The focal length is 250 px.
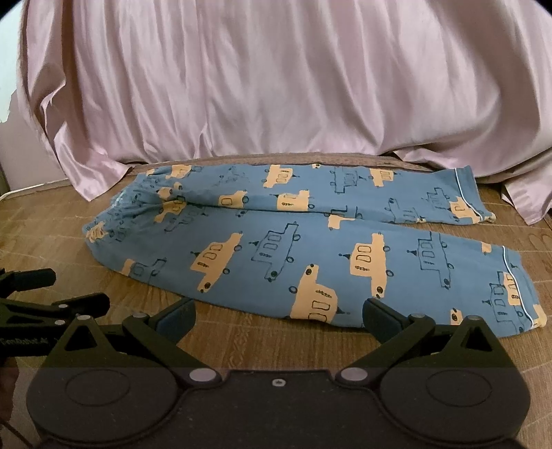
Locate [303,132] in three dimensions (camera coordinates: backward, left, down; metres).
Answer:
(-0.512, -0.050, -0.217)

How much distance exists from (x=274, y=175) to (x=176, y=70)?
1.126 ft

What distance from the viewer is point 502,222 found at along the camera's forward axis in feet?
1.039

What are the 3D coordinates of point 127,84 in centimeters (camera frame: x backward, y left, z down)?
(-45.1, 35.5, -35.3)

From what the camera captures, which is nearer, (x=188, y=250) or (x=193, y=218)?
(x=188, y=250)

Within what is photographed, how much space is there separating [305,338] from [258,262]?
0.350 ft

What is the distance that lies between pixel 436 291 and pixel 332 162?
32.2 centimetres

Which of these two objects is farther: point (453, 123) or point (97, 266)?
point (453, 123)

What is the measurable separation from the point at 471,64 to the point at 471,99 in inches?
2.58

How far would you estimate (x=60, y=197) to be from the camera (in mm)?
518

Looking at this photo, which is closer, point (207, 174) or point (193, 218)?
point (193, 218)

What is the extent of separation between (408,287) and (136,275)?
307 mm

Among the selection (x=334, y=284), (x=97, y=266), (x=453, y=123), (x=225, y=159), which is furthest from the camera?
(x=225, y=159)

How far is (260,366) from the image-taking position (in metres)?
0.192

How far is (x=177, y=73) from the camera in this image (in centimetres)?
46.3

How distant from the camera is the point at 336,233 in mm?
319

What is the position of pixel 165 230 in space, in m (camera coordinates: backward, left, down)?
(-0.343, 0.162, -0.008)

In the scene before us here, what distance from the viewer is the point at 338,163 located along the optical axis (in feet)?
1.563

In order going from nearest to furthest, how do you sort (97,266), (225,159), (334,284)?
(334,284)
(97,266)
(225,159)

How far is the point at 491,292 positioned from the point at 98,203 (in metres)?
0.687

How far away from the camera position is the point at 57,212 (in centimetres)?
45.2

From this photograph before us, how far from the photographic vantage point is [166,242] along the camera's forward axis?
32.3 centimetres

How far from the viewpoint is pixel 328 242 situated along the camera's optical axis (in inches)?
12.10
